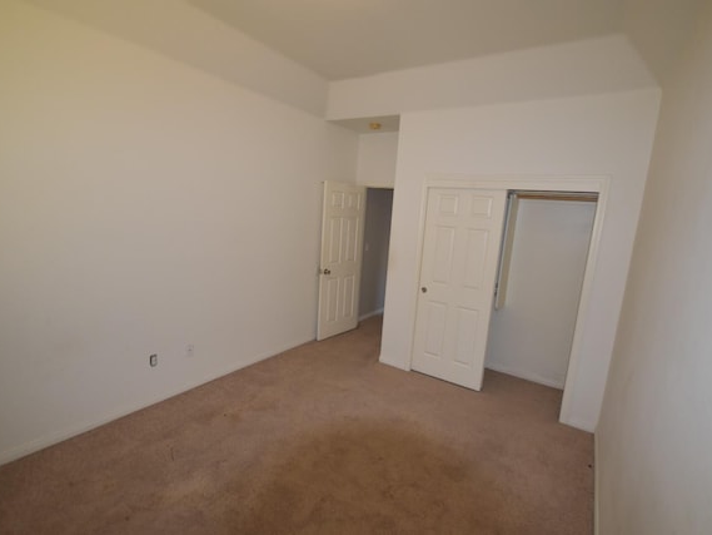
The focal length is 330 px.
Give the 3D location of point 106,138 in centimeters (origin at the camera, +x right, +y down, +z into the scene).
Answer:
(-172, -89, 236)

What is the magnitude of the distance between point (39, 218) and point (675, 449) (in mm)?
3271

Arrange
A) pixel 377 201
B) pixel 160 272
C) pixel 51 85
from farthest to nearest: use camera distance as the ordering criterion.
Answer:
pixel 377 201
pixel 160 272
pixel 51 85

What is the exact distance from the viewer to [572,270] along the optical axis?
133 inches

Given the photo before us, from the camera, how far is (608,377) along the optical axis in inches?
103

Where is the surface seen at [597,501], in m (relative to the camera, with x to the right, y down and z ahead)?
(1.48, 1.43, 2.01)

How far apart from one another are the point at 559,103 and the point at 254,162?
9.19 feet

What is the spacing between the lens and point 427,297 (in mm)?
3635

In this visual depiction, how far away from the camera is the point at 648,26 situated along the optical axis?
1.93m

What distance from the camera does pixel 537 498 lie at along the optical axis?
210 centimetres

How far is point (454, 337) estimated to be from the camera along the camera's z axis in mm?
3490

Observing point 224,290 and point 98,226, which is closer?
point 98,226

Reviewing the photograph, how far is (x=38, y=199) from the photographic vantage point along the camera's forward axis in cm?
213

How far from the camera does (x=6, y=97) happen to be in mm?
1956

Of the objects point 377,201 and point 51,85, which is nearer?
point 51,85

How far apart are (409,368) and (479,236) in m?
1.67

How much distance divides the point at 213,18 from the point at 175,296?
226cm

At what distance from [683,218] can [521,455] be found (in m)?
1.98

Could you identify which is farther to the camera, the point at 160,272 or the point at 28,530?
the point at 160,272

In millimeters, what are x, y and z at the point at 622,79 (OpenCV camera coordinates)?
(1969, -1384, 2416)

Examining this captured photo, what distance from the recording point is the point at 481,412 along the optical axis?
119 inches

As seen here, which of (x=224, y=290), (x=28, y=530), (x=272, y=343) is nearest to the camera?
(x=28, y=530)

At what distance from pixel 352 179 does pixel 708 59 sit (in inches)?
140
